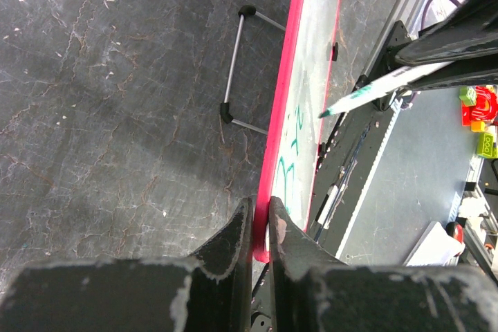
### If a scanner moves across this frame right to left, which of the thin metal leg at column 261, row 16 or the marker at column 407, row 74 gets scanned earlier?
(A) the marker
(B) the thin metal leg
A

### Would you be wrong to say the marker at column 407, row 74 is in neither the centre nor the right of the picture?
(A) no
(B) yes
B

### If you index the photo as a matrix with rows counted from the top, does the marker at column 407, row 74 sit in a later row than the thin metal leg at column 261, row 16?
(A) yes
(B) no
A

